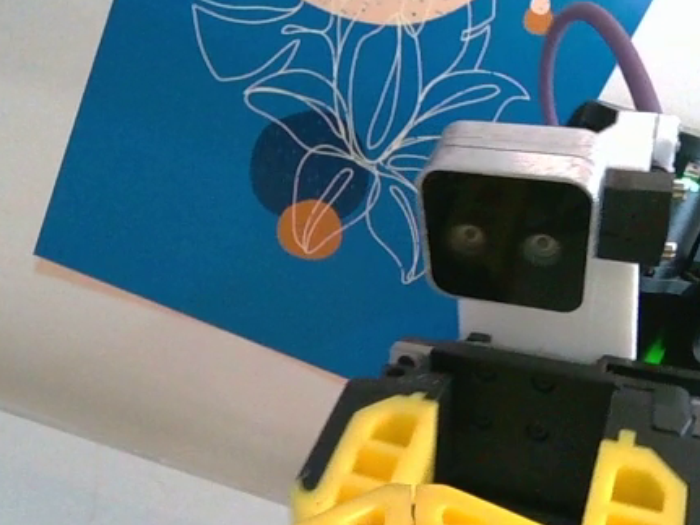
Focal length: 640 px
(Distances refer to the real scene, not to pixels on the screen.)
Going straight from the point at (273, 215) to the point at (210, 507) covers 28.3 cm.
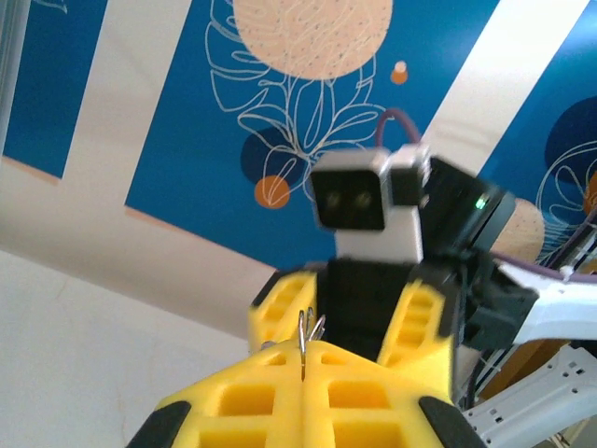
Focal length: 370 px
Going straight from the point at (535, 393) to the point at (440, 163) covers 31.8 cm.
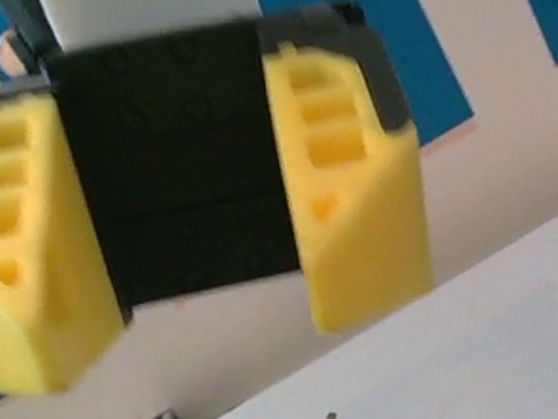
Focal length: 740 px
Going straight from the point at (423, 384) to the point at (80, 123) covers 58.5 cm.
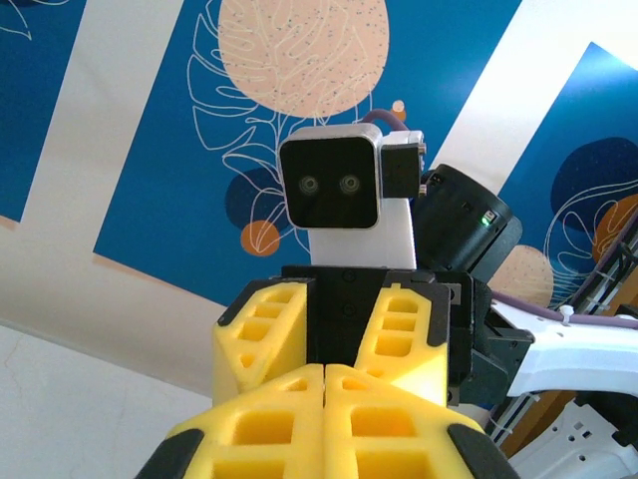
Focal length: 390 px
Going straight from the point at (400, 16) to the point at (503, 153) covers 25.7 cm.
